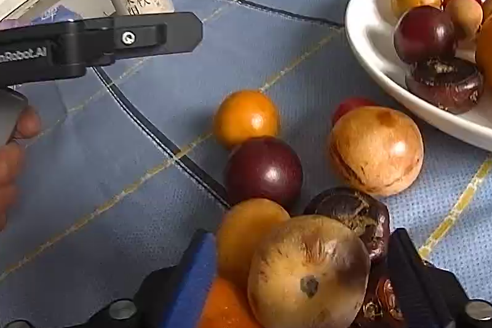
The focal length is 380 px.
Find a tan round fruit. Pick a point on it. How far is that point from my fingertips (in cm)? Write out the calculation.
Where the fingertips would meet: pixel (306, 246), depth ≈ 12.9 cm
Tan round fruit: pixel (309, 272), depth ≈ 11.6 cm
Forward = object depth − fingertip depth = 11.6 − 12.9 = -1.3 cm
Right of the fingertips ≈ 0.1 cm
Down from the fingertips ≈ 0.5 cm
Straight-line distance = √(forward² + right² + down²) = √((-1.3)² + 0.1² + 0.5²) = 1.4 cm
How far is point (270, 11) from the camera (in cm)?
35.4
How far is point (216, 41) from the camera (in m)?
0.334
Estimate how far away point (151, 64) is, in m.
0.336
